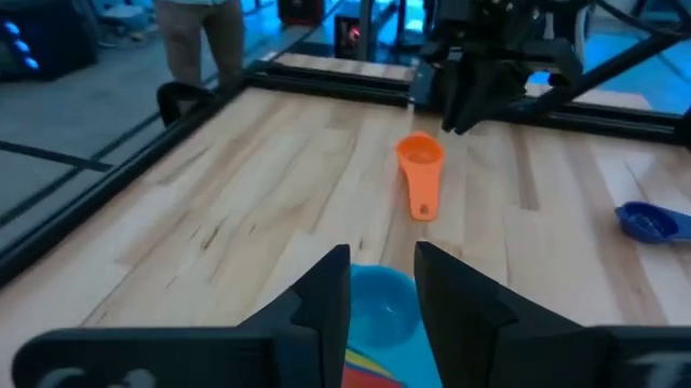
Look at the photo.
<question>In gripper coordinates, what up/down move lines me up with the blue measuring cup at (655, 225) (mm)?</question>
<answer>down 101</answer>
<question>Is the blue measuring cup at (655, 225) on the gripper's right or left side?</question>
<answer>right</answer>
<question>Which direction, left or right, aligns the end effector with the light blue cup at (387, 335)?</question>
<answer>right</answer>
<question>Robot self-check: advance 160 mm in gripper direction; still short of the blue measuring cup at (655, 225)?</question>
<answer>yes</answer>
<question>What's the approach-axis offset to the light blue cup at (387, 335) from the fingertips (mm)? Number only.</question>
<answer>92</answer>
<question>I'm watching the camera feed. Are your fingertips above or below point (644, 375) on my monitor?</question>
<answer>above</answer>
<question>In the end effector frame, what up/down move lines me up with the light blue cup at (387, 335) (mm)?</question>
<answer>down 112</answer>
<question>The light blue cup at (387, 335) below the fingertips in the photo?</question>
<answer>yes</answer>
